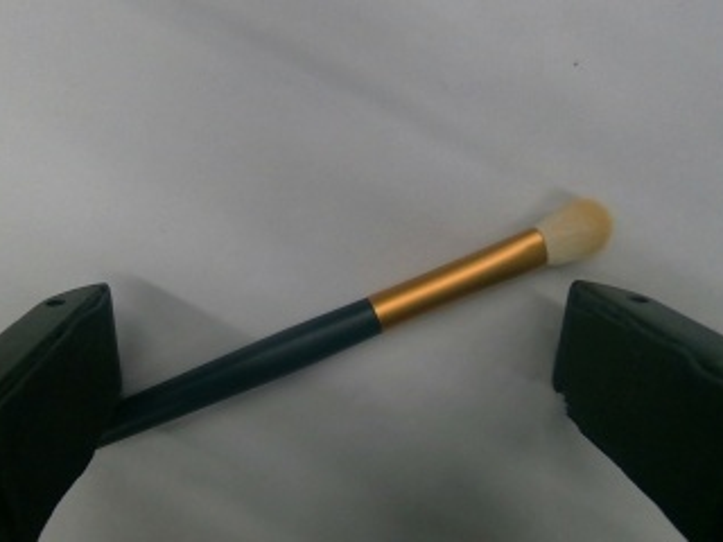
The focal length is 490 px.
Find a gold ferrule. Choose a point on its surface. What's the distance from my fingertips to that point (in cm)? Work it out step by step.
Where the fingertips would meet: pixel (329, 299), depth: about 11.2 cm
Gold ferrule: pixel (511, 256), depth: about 9.5 cm
Forward = object depth - fingertip depth = 9.5 - 11.2 = -1.7 cm
Right of the fingertips: about 3.4 cm
Down from the fingertips: about -0.9 cm
Distance = sqrt(forward^2 + right^2 + down^2) = sqrt((-1.7)^2 + 3.4^2 + (-0.9)^2) = 3.9 cm
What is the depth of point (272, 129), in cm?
10.2
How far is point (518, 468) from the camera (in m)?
0.10
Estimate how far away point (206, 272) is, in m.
0.10
